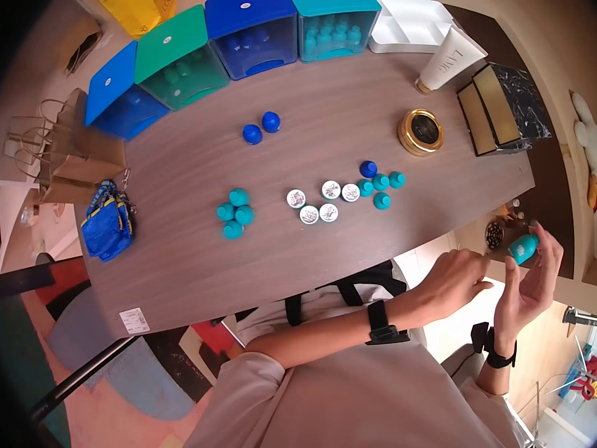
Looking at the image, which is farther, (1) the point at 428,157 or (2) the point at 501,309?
(1) the point at 428,157

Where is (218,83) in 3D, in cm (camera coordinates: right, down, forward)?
(-14.1, -23.6, 31.9)

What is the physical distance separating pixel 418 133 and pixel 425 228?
153mm

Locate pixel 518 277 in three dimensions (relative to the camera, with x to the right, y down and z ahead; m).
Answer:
(0.240, 0.060, 0.159)

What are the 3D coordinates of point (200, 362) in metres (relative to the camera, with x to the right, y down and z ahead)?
(-0.376, 0.505, 0.674)

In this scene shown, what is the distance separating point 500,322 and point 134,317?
61.0 cm

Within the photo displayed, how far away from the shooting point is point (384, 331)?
247 millimetres

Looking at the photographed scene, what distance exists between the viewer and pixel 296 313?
0.378m

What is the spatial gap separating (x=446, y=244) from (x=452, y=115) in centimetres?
88.0

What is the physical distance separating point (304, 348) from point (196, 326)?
0.822m

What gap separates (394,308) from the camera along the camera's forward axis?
265mm

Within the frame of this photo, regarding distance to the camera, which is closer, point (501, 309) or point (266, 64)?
point (501, 309)

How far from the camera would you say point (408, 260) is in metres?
1.043

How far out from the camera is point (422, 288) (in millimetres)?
266

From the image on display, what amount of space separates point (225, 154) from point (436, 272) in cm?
35.4

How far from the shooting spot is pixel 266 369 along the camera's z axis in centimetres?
26.3

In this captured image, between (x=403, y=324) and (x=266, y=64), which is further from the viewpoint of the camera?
(x=266, y=64)

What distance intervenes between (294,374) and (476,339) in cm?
30.4

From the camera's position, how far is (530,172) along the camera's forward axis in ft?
0.994

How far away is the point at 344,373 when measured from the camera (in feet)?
0.946

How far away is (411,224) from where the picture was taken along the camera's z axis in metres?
0.330
